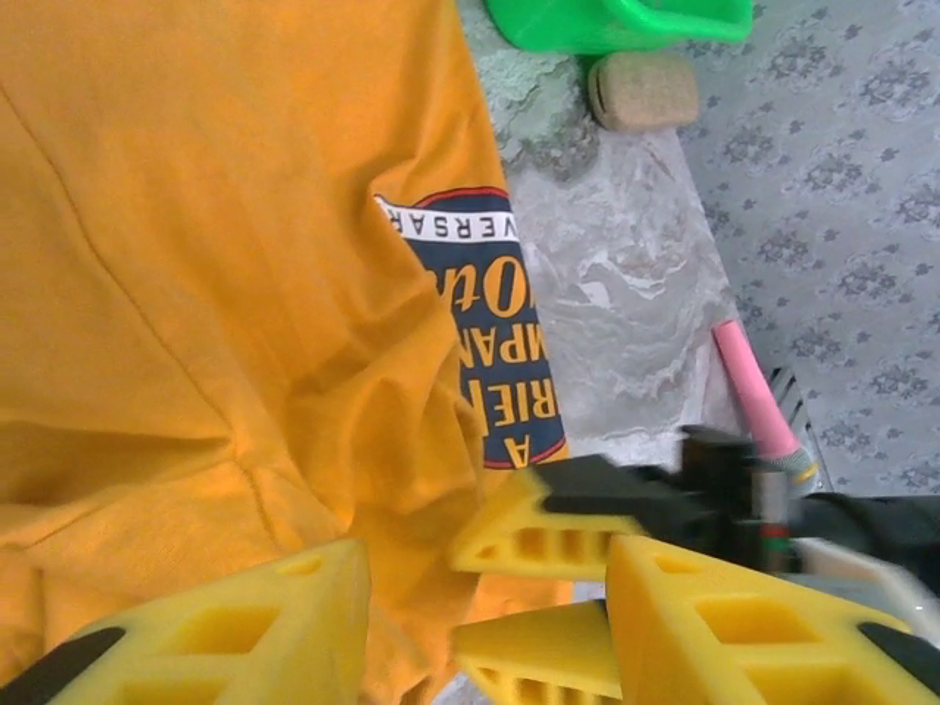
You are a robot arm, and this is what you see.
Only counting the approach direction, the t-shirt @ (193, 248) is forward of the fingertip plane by 15 centimetres.
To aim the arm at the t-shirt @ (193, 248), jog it 11 centimetres left and 1 centimetre up.
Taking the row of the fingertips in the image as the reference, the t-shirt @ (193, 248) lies above it.
